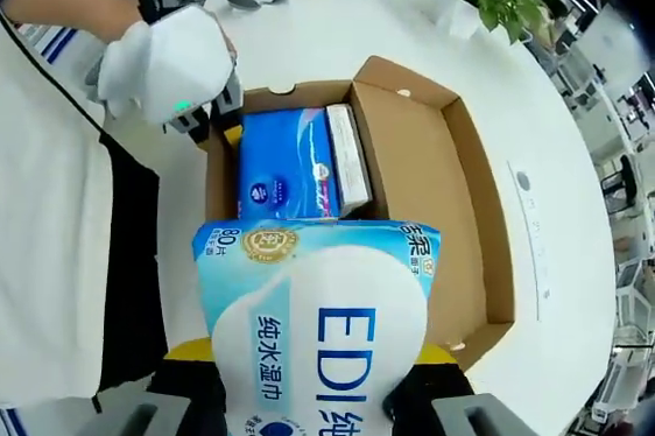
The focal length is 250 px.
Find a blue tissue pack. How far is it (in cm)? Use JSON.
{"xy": [286, 175], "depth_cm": 23.2}
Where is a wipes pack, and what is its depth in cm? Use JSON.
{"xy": [314, 306], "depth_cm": 6.9}
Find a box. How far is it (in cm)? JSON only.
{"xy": [425, 157], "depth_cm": 23.4}
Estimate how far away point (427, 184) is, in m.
0.224
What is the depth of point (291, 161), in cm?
23.5
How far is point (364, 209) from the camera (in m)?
0.241
